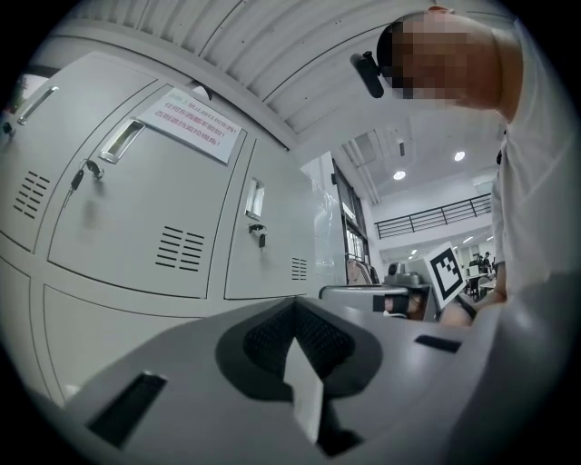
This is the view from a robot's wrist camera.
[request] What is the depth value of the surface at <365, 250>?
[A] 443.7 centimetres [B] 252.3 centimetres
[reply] [A]
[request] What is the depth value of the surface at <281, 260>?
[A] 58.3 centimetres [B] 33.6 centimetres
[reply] [B]
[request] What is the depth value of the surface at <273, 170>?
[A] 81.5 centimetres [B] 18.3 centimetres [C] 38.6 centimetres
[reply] [C]
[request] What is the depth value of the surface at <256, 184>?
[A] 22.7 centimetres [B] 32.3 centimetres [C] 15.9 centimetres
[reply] [B]
